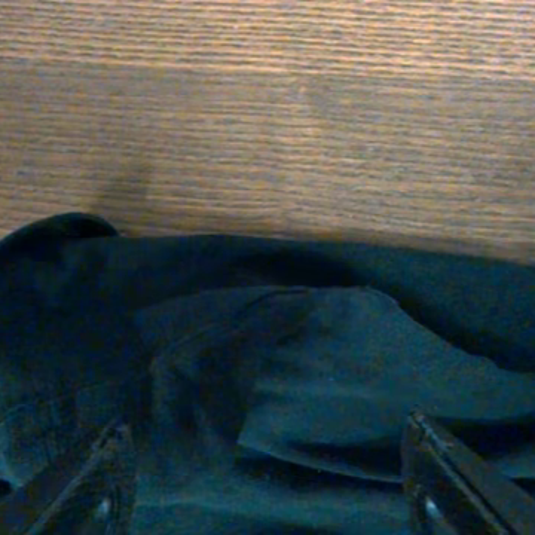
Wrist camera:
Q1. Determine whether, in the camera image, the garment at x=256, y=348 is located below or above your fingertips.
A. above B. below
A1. A. above

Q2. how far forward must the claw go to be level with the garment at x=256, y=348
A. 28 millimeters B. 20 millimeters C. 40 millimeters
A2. C. 40 millimeters

